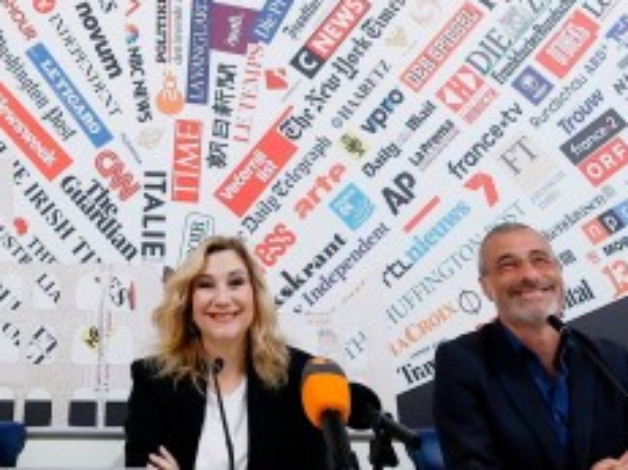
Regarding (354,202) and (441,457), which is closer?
(441,457)

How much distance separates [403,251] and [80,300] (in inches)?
33.7

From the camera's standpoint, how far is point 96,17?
270 cm

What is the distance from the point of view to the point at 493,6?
2954 mm

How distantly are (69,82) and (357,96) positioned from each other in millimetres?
802

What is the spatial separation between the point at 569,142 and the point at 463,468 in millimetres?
1363

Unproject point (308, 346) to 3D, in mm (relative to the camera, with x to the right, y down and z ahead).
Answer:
(-23, 279, 2531)

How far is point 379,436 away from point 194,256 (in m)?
0.91

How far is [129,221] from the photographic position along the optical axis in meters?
2.54

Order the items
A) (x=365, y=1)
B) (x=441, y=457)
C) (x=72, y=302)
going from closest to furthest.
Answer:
(x=441, y=457) < (x=72, y=302) < (x=365, y=1)

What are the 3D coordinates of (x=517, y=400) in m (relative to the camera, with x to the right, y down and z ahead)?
(0.37, 0.31, 1.97)

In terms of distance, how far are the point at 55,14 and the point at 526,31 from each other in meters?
1.35

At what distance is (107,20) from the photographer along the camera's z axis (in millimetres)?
2701

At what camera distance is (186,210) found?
2581mm

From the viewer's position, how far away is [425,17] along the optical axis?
290 centimetres

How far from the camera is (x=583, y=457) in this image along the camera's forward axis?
193 centimetres

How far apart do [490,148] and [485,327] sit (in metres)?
0.87

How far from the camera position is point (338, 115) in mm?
2758

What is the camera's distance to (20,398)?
2343 millimetres

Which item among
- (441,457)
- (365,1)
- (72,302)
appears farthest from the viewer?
(365,1)

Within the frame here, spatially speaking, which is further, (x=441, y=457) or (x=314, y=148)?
(x=314, y=148)

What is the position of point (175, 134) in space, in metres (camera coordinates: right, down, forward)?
(-0.38, -0.27, 2.64)
